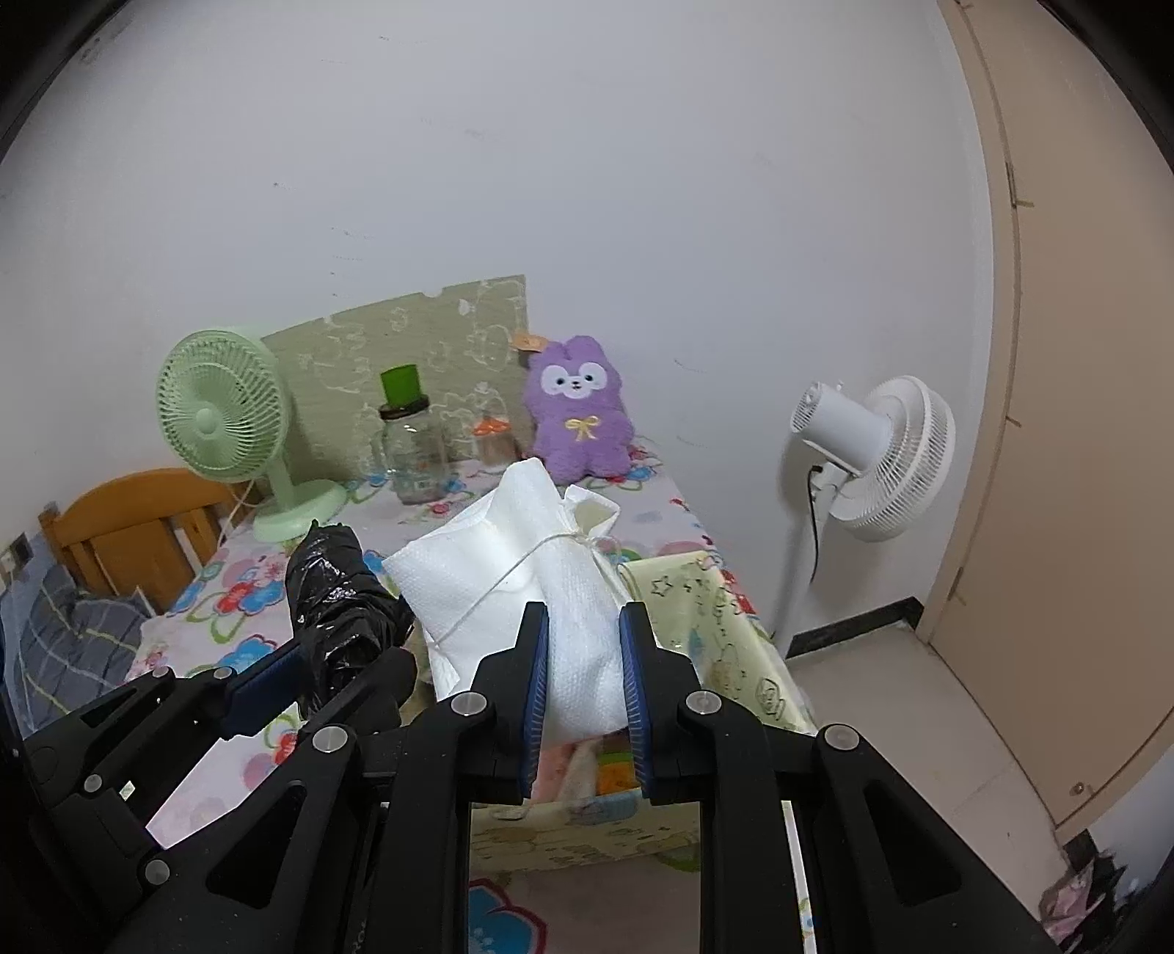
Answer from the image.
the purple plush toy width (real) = 4.8 inches.
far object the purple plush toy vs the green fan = The purple plush toy.
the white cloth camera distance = 5.2 inches.
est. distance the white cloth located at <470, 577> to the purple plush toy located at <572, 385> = 20.0 inches.
